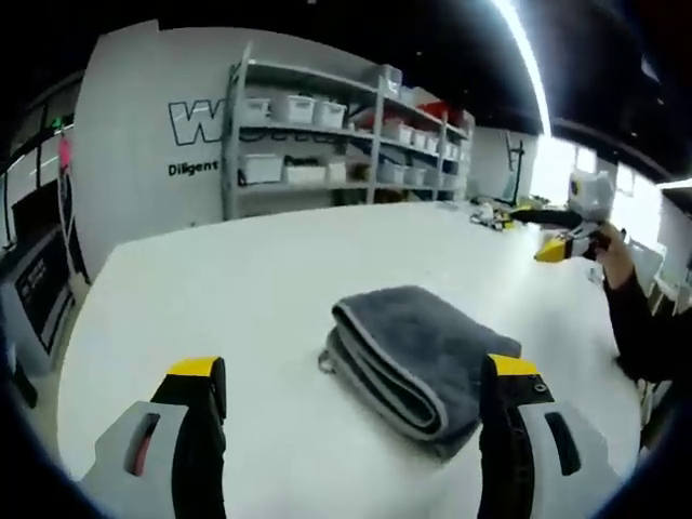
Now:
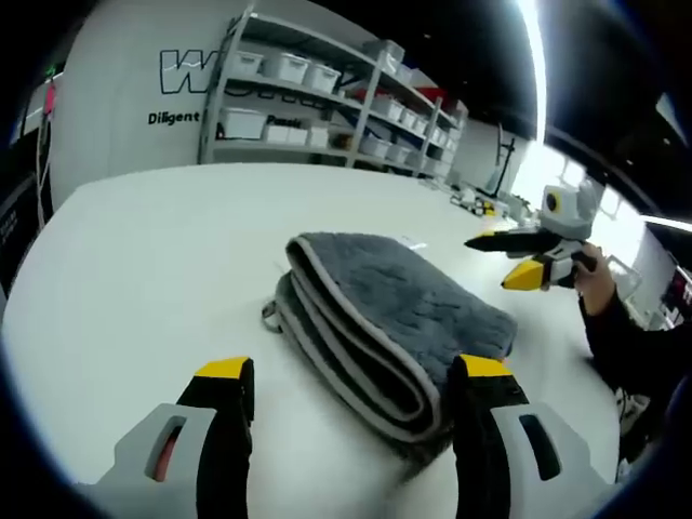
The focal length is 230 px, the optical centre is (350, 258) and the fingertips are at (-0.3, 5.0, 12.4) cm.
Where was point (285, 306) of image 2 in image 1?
[336, 354]
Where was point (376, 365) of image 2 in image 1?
[404, 391]
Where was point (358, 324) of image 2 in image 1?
[388, 364]
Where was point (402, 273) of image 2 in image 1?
[422, 318]
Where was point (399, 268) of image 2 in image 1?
[420, 315]
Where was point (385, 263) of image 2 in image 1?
[408, 312]
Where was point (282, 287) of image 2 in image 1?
[332, 340]
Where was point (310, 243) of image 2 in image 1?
[349, 307]
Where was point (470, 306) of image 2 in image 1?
[478, 337]
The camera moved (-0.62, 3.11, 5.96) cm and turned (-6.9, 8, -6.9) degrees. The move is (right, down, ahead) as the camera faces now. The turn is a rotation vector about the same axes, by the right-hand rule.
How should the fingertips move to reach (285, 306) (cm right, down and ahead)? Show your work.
Match in image 1: (336, 354)
Lens distortion: too large to triangulate
Estimated depth ≈ 17.1 cm
Right of the camera ≈ -5.0 cm
Down from the camera ≈ 3.7 cm
From the fingertips = (right, down, depth) − fingertips = (-5.0, 3.7, 17.1) − (-0.3, 5.0, 12.4) = (-4.7, -1.3, 4.7) cm
Between the fingers? no
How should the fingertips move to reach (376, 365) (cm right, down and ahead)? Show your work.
Match in image 1: (404, 391)
Lens distortion: too large to triangulate
Estimated depth ≈ 12.1 cm
Right of the camera ≈ 1.5 cm
Down from the camera ≈ 6.1 cm
From the fingertips = (right, down, depth) − fingertips = (1.5, 6.1, 12.1) − (-0.3, 5.0, 12.4) = (1.8, 1.1, -0.3) cm
Between the fingers? maybe
